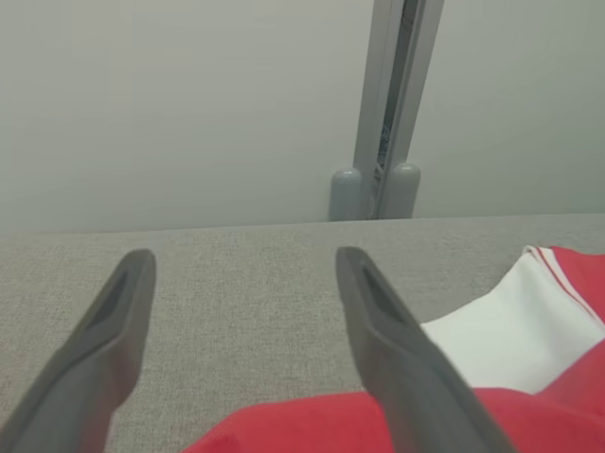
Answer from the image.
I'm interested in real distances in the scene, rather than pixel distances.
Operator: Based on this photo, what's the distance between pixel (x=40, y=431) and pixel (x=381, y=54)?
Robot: 51.4cm
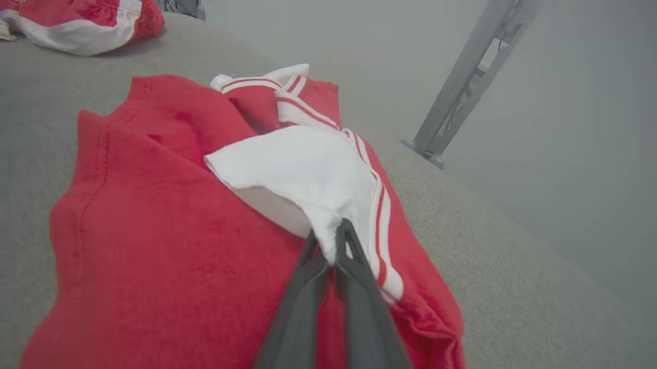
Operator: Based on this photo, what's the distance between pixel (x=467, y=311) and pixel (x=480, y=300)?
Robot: 1.8cm
